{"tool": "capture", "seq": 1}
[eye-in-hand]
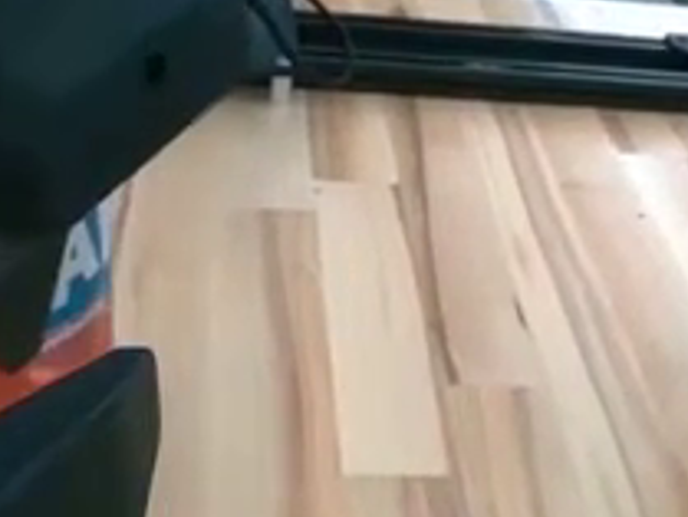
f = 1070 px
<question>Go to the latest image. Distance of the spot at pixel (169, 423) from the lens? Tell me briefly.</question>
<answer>Around 418 millimeters.</answer>
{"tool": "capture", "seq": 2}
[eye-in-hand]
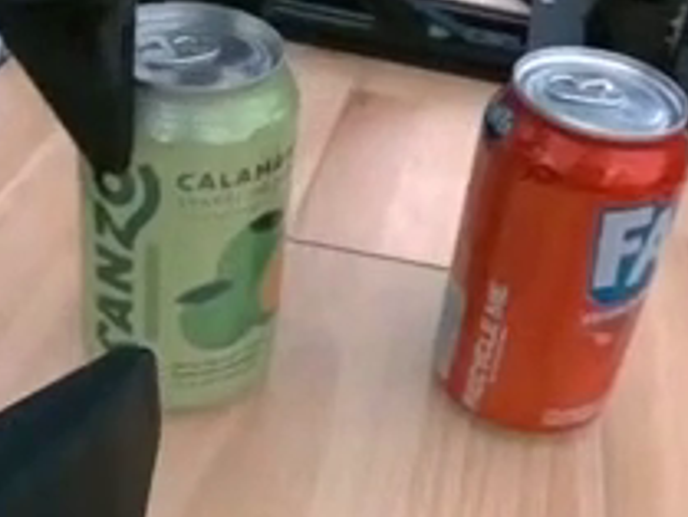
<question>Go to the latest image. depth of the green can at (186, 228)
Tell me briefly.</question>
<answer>306 millimeters.</answer>
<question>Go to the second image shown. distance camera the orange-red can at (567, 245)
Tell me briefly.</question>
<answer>Around 314 millimeters.</answer>
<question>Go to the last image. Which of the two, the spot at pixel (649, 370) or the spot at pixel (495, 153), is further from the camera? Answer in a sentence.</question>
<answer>The spot at pixel (649, 370) is more distant.</answer>
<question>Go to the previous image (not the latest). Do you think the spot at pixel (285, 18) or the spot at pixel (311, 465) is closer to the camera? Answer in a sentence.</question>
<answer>The spot at pixel (311, 465) is closest.</answer>
